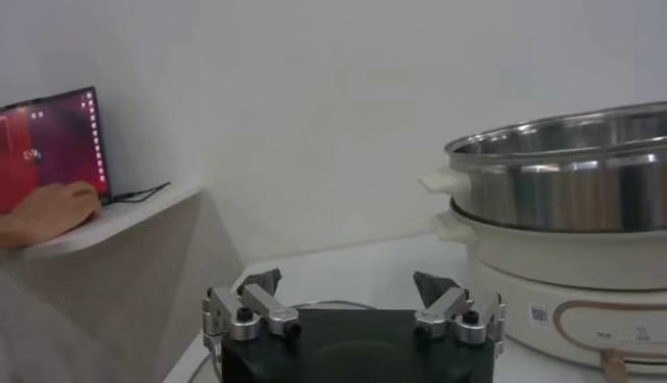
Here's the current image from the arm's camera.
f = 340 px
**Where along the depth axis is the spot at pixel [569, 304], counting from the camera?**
About 12.4 in

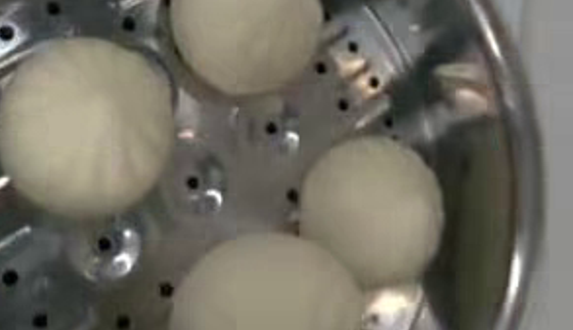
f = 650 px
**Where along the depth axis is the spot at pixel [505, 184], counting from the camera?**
About 12.2 in

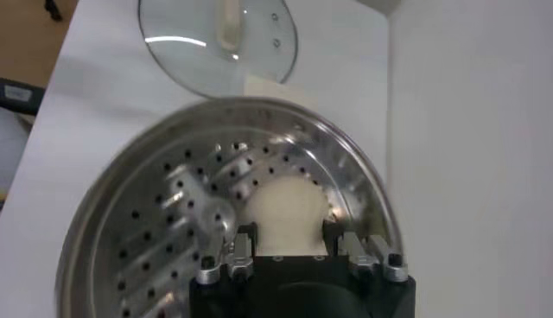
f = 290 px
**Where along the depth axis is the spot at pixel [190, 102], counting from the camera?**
About 18.4 in

